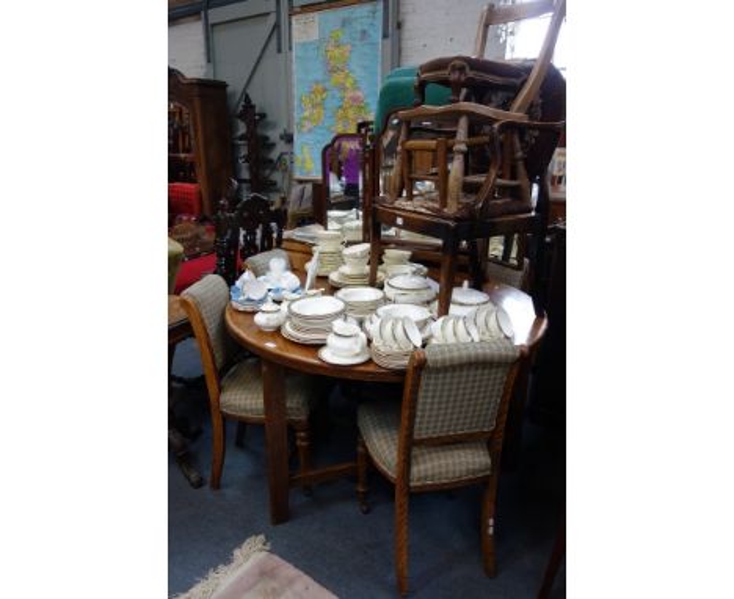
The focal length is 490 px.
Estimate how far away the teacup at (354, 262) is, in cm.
213.3
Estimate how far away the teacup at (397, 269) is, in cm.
216.0
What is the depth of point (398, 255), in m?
2.268
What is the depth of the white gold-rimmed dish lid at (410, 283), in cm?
189.8
